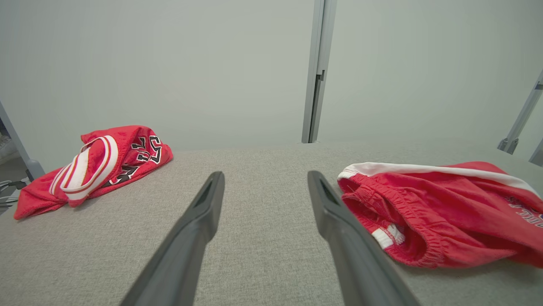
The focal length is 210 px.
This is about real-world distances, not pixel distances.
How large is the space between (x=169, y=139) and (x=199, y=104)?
0.165 m

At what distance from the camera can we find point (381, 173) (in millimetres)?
281

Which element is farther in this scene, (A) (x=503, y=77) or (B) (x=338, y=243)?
(A) (x=503, y=77)

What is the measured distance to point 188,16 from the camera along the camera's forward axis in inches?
21.78

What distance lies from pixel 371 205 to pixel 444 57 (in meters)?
0.800

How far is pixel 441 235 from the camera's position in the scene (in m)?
0.202

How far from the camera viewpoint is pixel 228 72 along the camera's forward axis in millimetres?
640

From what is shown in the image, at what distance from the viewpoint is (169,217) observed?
0.262 meters

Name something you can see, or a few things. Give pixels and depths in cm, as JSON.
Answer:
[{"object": "jersey", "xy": [96, 166], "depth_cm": 30.0}, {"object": "shorts", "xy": [437, 213], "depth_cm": 22.1}]

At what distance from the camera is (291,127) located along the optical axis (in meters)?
0.761

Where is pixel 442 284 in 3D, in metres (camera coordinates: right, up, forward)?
(0.162, -0.125, 0.195)

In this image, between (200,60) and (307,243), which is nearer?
(307,243)

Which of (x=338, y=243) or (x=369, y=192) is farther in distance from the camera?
(x=369, y=192)

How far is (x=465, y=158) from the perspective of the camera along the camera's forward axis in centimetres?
44.9

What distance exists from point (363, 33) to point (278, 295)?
0.749 metres

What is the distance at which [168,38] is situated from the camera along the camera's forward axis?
570mm

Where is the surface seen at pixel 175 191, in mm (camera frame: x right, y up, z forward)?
(-140, -57, 310)

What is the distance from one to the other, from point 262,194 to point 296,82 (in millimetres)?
493
